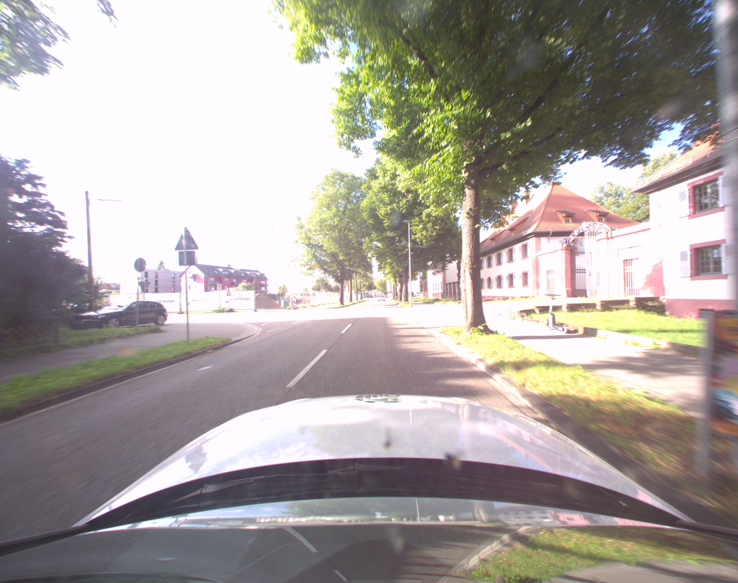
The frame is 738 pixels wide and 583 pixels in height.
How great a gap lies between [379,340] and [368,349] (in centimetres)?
126

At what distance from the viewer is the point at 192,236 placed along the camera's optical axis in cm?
824

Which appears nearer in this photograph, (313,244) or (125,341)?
(125,341)

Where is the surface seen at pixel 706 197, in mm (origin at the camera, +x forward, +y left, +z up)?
(13289, -16009, 4372)

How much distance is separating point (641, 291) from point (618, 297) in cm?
140

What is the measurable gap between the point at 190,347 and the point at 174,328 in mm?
6892

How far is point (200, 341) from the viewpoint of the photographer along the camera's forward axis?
8718 millimetres

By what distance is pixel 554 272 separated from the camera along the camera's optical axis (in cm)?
2587

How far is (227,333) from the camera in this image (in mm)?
11200

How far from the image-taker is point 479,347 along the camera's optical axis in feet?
20.7

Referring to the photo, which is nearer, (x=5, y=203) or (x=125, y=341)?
(x=5, y=203)

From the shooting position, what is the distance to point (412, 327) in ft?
37.1

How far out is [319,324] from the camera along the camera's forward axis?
45.7ft

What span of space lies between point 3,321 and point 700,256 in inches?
1075

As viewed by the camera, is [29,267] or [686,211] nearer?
[29,267]

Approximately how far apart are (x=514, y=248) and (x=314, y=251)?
2395 centimetres

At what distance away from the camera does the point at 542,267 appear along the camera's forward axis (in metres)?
26.6

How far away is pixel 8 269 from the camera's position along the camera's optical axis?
730 centimetres

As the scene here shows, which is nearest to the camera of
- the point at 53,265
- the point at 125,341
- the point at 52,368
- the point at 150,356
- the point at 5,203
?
the point at 52,368

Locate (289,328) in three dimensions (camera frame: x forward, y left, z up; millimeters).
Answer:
(12970, 3975, -1767)

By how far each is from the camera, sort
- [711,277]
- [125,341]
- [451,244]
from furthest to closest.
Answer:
[451,244] > [711,277] > [125,341]

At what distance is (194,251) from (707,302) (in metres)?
21.4

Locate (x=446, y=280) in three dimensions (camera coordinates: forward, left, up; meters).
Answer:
(67.50, -17.66, 2.31)
